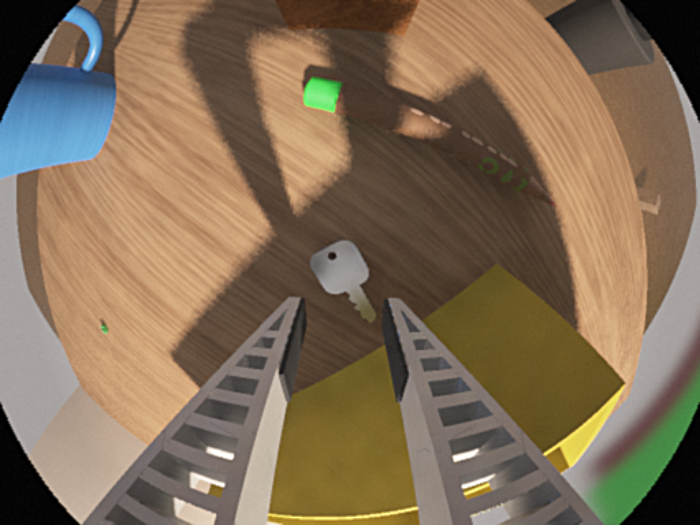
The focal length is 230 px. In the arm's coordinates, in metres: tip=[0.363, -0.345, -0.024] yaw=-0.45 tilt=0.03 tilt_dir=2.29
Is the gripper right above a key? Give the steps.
Key: pixel (343, 274)
Spot straight below the gripper: (345, 288)
Offset right in the image ≈ -0.001 m
Offset up in the image ≈ 0.009 m
Image right, in the arm's axes = (cos(yaw), sin(yaw)) = (cos(-0.45), sin(-0.45)) = (0.900, -0.435)
Image up, in the arm's axes = (-sin(yaw), cos(yaw)) = (0.435, 0.900)
Move = offset right · image right + offset up · image up = -0.001 · (0.900, -0.435) + 0.009 · (0.435, 0.900) = (0.003, 0.009) m
Target = tip + move = (0.363, -0.345) + (0.003, 0.009) = (0.366, -0.336) m
Distance to move = √(0.003² + 0.009²) = 0.009 m
Lined up (within 0.02 m)? 0.009 < 0.02, so yes
